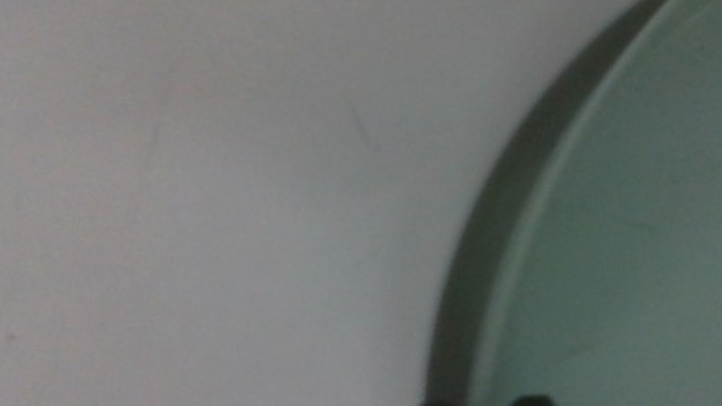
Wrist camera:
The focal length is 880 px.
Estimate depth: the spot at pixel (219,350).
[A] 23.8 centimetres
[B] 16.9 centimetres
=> [B]
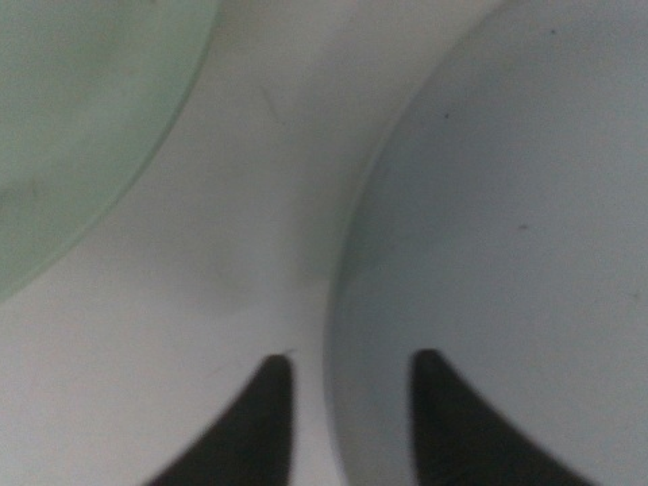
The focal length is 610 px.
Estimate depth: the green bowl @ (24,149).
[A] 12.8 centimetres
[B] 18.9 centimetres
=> [A]
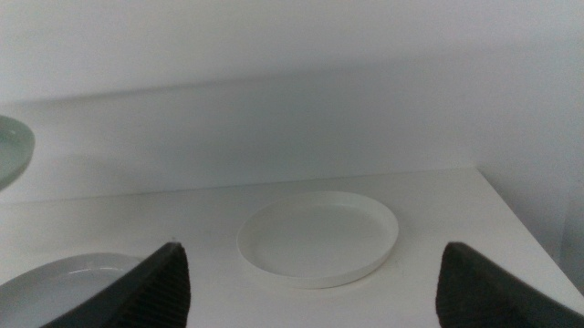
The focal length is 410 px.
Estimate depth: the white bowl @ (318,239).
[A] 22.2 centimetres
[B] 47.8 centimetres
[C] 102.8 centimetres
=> [B]
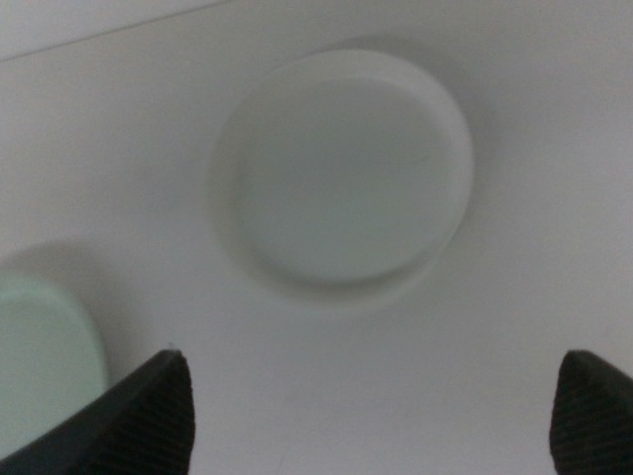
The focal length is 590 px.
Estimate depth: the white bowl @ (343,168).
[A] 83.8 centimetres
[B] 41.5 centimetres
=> [B]
